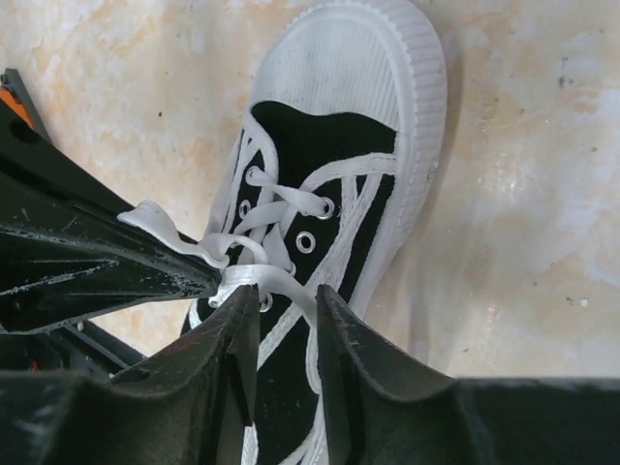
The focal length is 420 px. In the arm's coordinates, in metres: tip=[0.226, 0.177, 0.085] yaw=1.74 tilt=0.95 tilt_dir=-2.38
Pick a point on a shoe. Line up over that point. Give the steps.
Shoe: pixel (323, 191)
Spot straight below the gripper: (304, 286)
Offset right in the image: about 0.001 m
Offset up in the image: about 0.035 m
Image right, in the arm's axes = (cos(yaw), sin(yaw)) = (cos(1.74), sin(1.74)) = (-0.168, 0.986)
Image up, in the arm's axes = (-sin(yaw), cos(yaw)) = (-0.986, -0.168)
Move = offset right * image right + offset up * image up = 0.001 * (-0.168, 0.986) + 0.035 * (-0.986, -0.168) = (-0.035, -0.005) m
New position = tip + move = (0.226, 0.177) + (-0.035, -0.005) = (0.191, 0.172) m
Length of the move = sqrt((-0.035)^2 + (-0.005)^2) = 0.035 m
Lined up already (within 0.02 m)? 0.035 >= 0.02, so no
